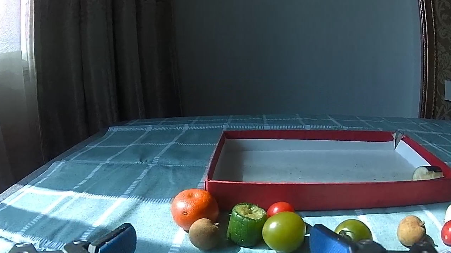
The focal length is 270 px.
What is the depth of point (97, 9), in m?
0.740
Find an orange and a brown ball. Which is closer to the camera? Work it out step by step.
Orange: at (193, 204), depth ≈ 23.5 cm
Brown ball: at (411, 227), depth ≈ 18.6 cm
Depths: 18.6 < 23.5
Answer: brown ball
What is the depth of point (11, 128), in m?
0.614
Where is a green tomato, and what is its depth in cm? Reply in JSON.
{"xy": [284, 230], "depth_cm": 19.9}
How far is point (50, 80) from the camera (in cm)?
72.8
